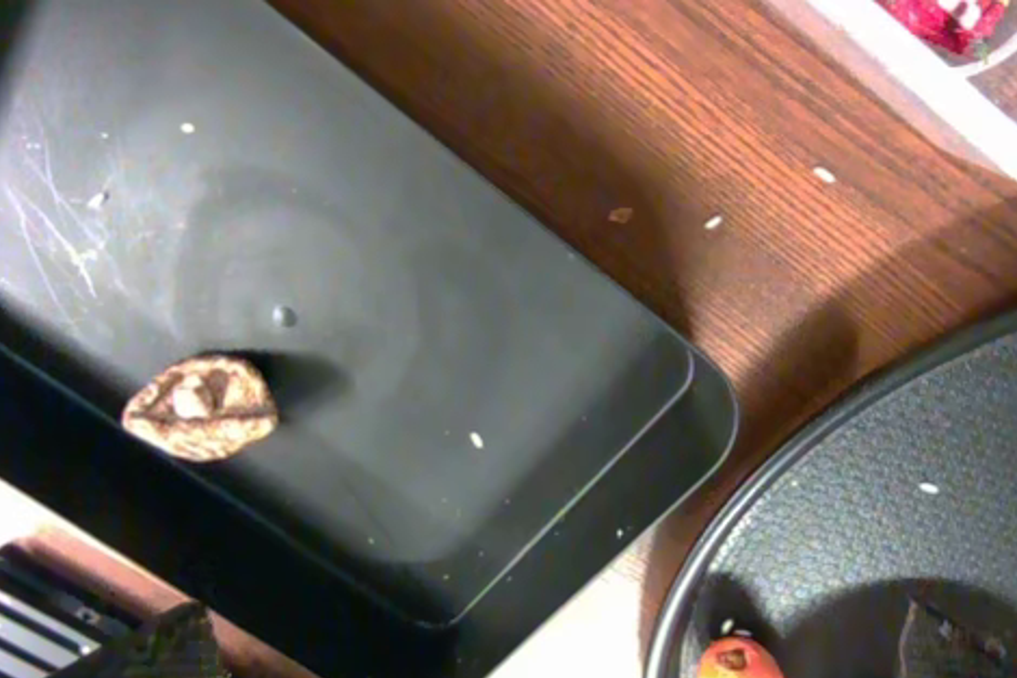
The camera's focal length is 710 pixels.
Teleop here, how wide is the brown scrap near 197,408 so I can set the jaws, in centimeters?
4.4 centimeters

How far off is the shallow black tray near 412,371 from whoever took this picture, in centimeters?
24.9 centimeters

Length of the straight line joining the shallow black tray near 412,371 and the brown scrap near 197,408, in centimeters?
7.1 centimeters

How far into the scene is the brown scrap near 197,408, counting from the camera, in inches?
9.1 inches

